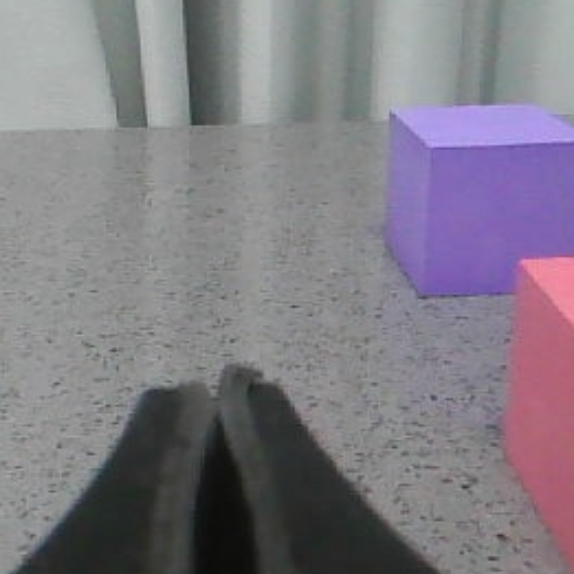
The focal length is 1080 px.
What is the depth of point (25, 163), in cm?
59.0
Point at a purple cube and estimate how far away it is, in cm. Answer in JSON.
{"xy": [487, 179], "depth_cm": 39.5}
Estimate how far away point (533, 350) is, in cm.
28.0
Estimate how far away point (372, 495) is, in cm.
28.8
